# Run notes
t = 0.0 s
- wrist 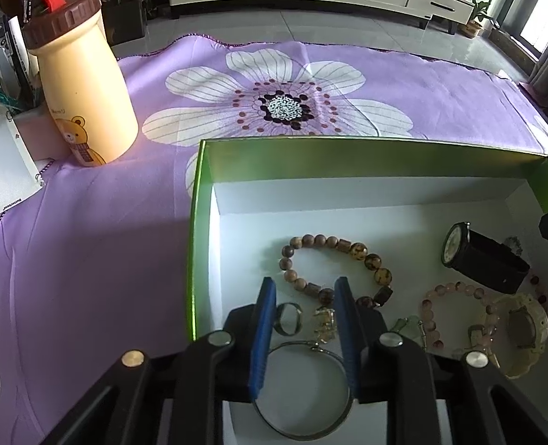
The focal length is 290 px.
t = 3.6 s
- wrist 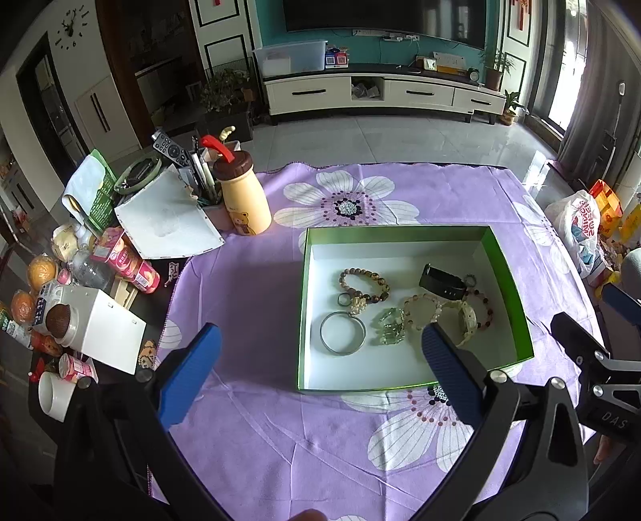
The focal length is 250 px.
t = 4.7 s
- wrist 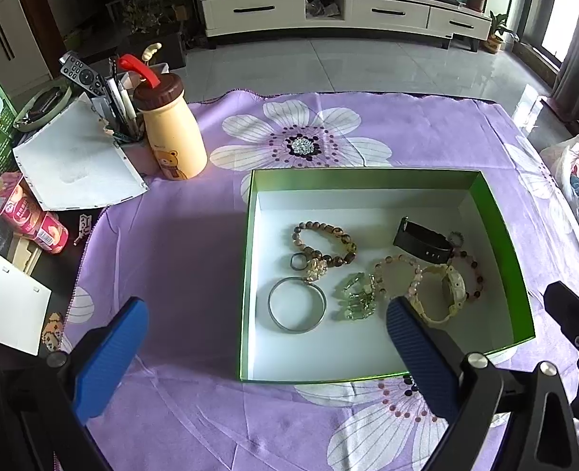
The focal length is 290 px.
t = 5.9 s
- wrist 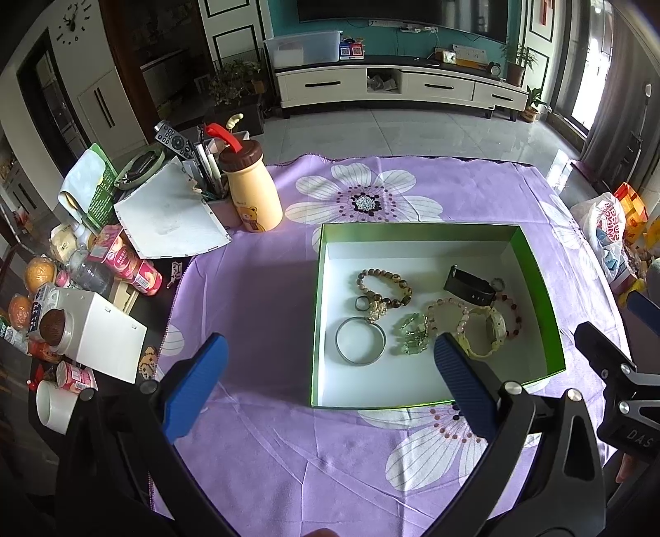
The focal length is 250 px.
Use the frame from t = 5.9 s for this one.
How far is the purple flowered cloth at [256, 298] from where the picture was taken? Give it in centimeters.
About 33.2 centimetres from the camera.
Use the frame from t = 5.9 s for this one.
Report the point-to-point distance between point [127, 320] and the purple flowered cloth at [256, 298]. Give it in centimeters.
Around 20.5 centimetres, point to point.
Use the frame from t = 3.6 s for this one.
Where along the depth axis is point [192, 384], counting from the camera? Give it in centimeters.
I'd estimate 7.7 centimetres.
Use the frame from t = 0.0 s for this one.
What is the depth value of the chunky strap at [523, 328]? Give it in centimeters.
Maybe 13.6 centimetres.
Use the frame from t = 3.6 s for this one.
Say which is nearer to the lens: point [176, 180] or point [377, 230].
It looks like point [377, 230] is nearer.
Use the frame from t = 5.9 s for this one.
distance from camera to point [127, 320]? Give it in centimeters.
27.3 centimetres, roughly.
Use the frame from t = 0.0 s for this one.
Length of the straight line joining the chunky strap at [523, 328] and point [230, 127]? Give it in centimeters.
About 28.6 centimetres.
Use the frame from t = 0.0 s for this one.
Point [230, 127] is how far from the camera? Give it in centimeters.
Approximately 24.0 centimetres.
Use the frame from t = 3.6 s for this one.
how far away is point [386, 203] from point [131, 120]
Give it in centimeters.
That's roughly 256.6 centimetres.
